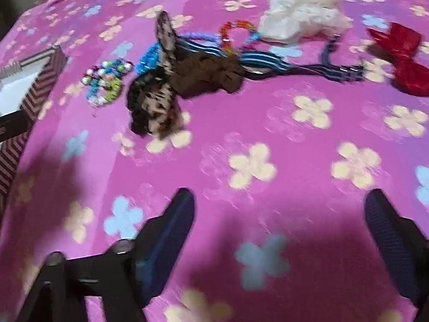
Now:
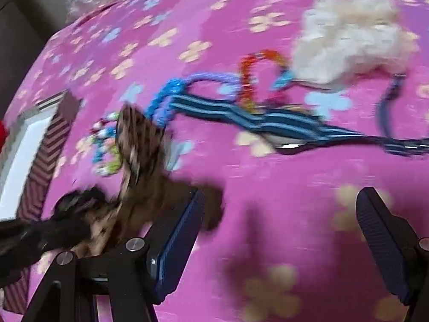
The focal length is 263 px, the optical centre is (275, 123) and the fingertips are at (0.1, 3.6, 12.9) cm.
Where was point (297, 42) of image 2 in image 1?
[263, 16]
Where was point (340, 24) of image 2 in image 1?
[296, 4]
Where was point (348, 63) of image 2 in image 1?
[301, 26]
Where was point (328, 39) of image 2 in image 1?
[287, 13]
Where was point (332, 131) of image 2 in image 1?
[289, 66]
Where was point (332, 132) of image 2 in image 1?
[289, 66]
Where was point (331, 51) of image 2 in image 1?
[289, 19]
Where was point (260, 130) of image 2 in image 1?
[239, 63]
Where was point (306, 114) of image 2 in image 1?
[271, 55]
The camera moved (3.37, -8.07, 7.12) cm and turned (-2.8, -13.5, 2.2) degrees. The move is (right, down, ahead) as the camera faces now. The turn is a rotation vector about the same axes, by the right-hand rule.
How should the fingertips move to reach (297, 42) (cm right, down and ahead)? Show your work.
In image 1: (263, 16)
Lens distortion: too large to triangulate
Estimated depth ≈ 23.5 cm
Right of the camera ≈ 2.1 cm
Down from the camera ≈ -7.5 cm
From the fingertips = (right, down, depth) − fingertips = (2.1, -7.5, 23.5) − (0.1, 3.6, 12.9) = (2.0, -11.1, 10.6) cm
If I closed now, would that point be between the fingertips? no
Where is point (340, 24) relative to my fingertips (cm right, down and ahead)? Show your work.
In image 1: (296, 4)
Lens distortion: too large to triangulate
Estimated depth ≈ 21.6 cm
Right of the camera ≈ 5.7 cm
Down from the camera ≈ -8.8 cm
From the fingertips = (right, down, depth) − fingertips = (5.7, -8.8, 21.6) − (0.1, 3.6, 12.9) = (5.6, -12.4, 8.7) cm
If I closed now, would that point be between the fingertips? no
